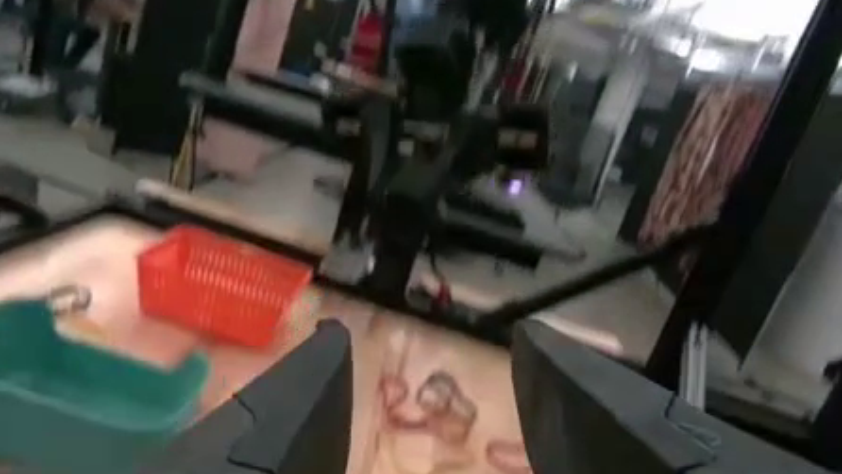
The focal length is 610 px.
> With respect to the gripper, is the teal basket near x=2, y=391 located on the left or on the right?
left
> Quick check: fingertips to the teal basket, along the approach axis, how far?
7.4 inches
